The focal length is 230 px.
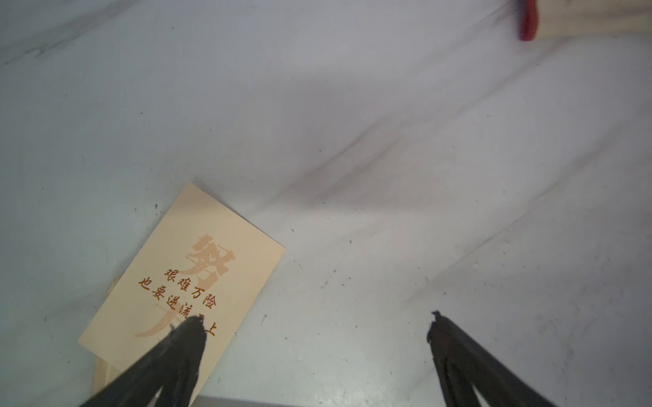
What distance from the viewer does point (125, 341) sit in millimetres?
181

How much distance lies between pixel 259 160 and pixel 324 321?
0.445 feet

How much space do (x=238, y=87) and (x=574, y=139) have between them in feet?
0.955

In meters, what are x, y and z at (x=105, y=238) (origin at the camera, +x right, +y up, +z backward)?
(-0.182, -0.030, -0.193)

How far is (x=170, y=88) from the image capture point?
205 mm

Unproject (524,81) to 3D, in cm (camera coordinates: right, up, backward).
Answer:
(17.7, 9.6, -19.8)

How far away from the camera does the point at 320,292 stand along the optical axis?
0.186 metres

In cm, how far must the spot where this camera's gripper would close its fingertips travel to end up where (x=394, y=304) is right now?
11.0

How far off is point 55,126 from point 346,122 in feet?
0.852

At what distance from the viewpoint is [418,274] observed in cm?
18.6

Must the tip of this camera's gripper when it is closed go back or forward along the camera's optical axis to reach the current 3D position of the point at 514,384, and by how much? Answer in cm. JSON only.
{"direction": "back", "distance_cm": 3.4}

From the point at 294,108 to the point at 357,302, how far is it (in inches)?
6.37

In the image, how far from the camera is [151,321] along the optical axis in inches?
7.22

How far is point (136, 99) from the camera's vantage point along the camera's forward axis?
0.204 metres

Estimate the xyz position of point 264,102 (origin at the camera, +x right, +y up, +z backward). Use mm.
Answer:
(-50, 80, -202)

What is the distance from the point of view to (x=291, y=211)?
0.192 metres

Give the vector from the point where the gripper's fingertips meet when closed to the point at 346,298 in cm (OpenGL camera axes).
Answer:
(2.0, -2.4, -9.0)

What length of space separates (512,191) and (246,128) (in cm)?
23.1

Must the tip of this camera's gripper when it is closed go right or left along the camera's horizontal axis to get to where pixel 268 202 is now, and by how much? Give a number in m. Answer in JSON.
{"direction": "left", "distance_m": 0.045}

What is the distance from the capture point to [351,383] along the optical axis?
0.180 meters

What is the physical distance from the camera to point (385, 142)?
0.196 metres

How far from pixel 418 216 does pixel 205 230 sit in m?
0.178
